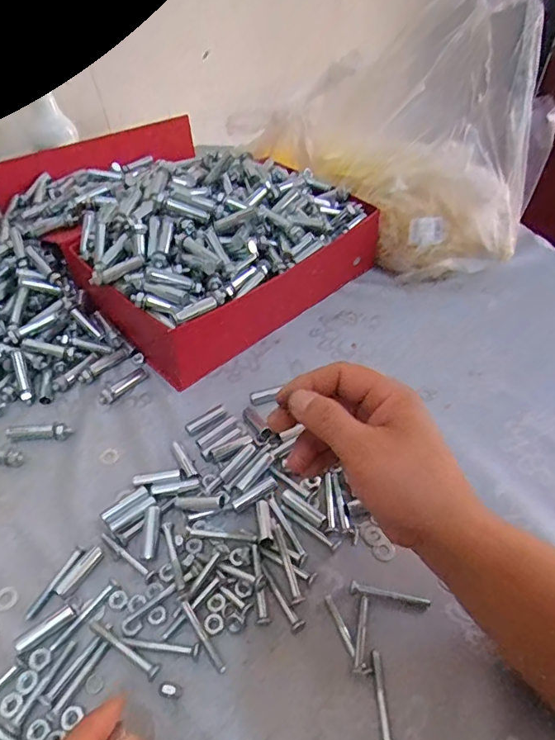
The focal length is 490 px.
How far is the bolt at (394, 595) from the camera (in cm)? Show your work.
Edge pixels: (349, 587), (429, 606)
Real span ≈ 5.9 cm
Span in the image = √((429 - 349)² + (606 - 587)²) = 82 px
Depth = focal length × real span / span in the image = 490 × 5.9 / 82 = 35.3 cm
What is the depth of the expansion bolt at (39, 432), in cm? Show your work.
Edge pixels: (5, 433), (73, 431)
Real span ≈ 6.0 cm
Span in the image = √((73 - 5)² + (433 - 431)²) = 68 px
Depth = focal length × real span / span in the image = 490 × 6.0 / 68 = 43.2 cm
